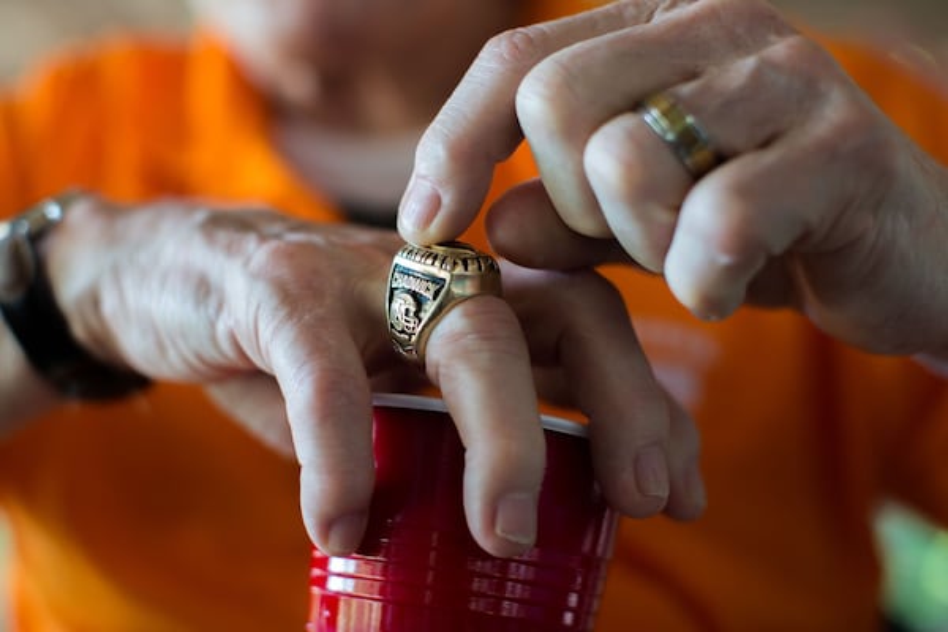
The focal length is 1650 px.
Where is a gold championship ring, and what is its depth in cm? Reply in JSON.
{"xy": [433, 289], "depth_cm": 34.3}
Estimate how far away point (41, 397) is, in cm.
48.5
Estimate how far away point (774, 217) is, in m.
0.320
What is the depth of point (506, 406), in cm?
32.5
